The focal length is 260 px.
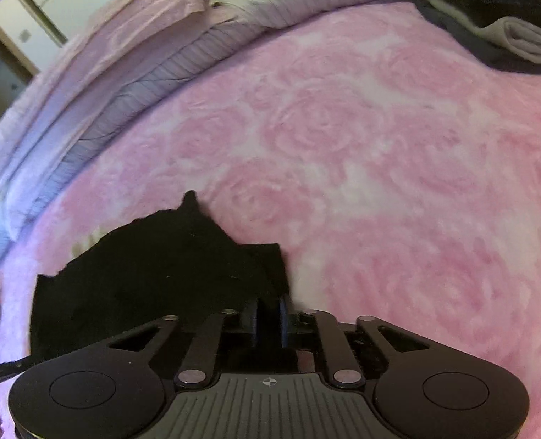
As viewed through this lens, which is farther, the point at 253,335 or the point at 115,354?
the point at 253,335

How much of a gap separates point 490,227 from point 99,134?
0.623 m

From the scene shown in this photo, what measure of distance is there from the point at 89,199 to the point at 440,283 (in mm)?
509

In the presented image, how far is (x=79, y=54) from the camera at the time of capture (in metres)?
0.317

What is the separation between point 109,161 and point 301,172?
1.311 feet

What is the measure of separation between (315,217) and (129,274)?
159mm

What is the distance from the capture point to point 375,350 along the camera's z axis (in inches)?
2.69

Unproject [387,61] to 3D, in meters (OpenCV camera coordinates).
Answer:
(0.150, -0.206, 0.270)

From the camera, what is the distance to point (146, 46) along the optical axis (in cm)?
36.3

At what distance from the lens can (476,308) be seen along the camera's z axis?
11.4 cm

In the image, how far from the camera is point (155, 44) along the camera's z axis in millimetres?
367

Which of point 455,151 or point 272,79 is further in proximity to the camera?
point 272,79

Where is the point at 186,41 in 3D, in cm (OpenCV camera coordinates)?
(-14.8, -32.7, 38.1)

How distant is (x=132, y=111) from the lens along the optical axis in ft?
1.455

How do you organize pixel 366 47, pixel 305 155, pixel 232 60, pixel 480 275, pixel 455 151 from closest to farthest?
pixel 480 275, pixel 455 151, pixel 305 155, pixel 366 47, pixel 232 60

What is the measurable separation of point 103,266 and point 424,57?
44.1 cm

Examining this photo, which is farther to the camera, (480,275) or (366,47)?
(366,47)

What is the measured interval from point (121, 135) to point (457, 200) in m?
0.566

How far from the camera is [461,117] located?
18.8 cm

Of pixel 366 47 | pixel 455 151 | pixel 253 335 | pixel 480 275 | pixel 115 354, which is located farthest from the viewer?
pixel 366 47

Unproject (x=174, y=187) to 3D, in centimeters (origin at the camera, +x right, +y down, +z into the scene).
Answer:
(-11.1, -3.8, 28.9)

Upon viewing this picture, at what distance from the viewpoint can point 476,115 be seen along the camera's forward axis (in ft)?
0.598

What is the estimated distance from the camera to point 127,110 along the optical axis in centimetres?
43.7
